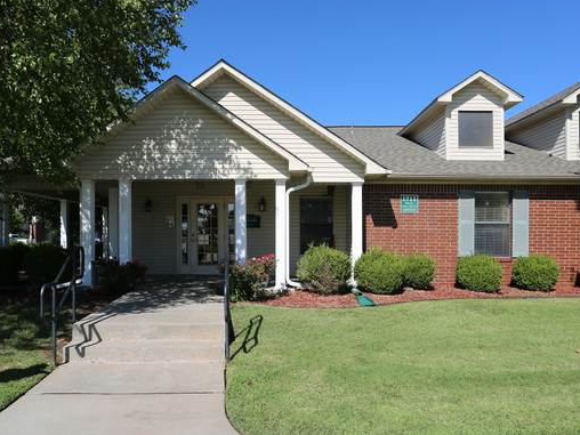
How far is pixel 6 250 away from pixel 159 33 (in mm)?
6688

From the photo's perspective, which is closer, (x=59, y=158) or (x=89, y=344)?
(x=89, y=344)

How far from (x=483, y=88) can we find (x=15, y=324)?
1245cm

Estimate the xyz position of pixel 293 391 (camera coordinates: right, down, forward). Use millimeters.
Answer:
(38, 1882, 4411)

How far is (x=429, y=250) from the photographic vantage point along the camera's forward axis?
10.8 meters

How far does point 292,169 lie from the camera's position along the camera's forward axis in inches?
358

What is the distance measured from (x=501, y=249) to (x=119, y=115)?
10.1 metres

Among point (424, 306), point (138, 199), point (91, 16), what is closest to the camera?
point (91, 16)

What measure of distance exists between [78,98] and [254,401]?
5.98m

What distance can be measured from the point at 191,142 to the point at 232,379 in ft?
18.7

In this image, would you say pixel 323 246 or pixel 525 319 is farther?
pixel 323 246

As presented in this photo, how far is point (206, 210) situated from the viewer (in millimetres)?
12224

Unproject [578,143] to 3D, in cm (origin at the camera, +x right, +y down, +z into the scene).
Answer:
(801, -208, 1161)

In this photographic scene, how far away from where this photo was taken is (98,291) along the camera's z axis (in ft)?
29.3

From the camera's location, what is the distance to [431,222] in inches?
426

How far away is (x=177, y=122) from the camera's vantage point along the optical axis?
29.1 feet

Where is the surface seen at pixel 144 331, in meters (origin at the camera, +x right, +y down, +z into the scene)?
(-2.07, 1.62, 5.65)

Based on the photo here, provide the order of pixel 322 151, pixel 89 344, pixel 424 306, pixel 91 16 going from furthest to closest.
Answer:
pixel 322 151
pixel 424 306
pixel 91 16
pixel 89 344

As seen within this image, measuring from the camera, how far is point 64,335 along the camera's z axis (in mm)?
6375

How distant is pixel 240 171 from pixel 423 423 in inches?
252

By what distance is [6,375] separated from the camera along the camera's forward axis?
4.73m

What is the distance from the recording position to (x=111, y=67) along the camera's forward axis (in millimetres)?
7915

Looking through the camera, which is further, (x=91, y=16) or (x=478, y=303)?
(x=478, y=303)
